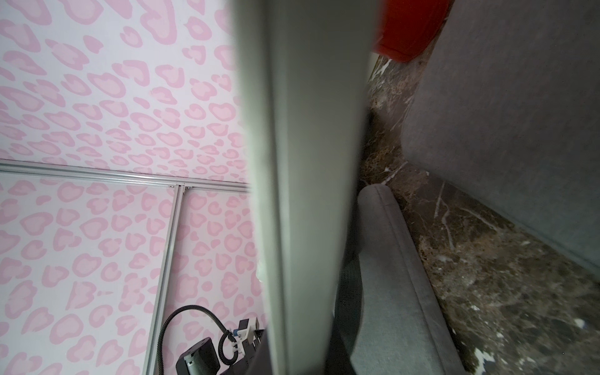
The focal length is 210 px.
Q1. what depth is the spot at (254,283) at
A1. Depth: 84.7 centimetres.

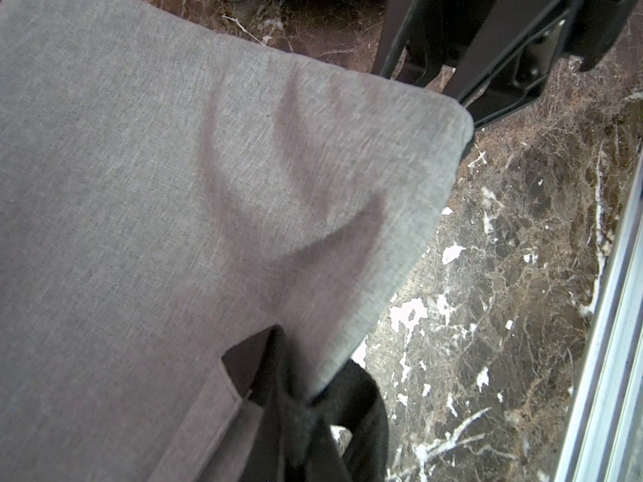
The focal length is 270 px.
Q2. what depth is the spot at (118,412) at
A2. Depth: 11.8 centimetres.

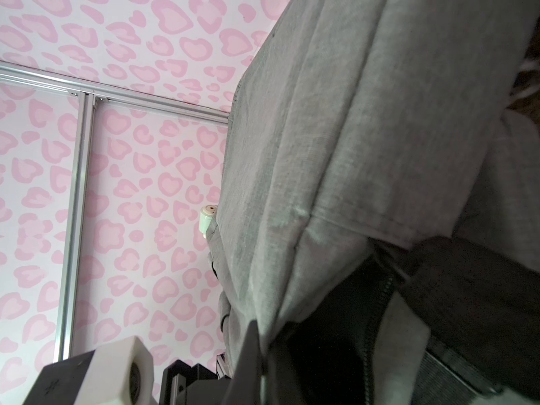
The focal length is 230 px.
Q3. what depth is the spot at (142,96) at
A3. Depth: 65.9 centimetres.

